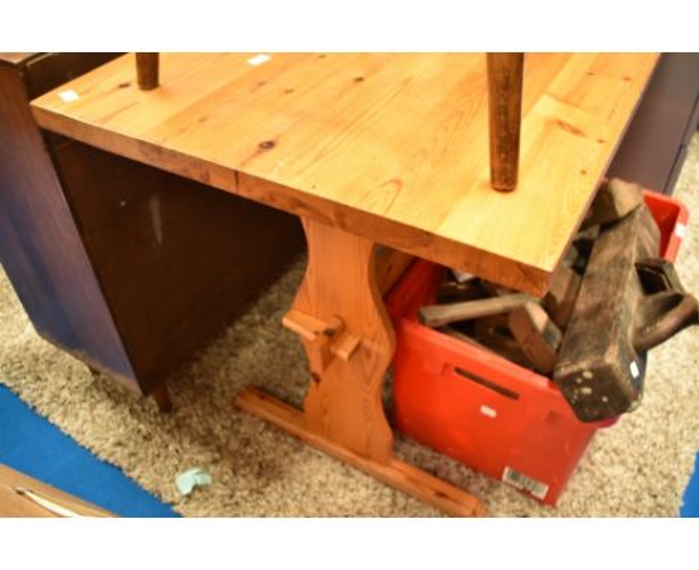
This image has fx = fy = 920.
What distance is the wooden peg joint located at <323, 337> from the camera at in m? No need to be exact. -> The camera is separated from the wooden peg joint located at <323, 337> by 1.5 m.
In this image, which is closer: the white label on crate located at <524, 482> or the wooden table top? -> Of the two, the white label on crate located at <524, 482> and the wooden table top, the one nearest the camera is the wooden table top.
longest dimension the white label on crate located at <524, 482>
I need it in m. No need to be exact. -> Taking its longest dimension, the white label on crate located at <524, 482> measures about 0.1 m.
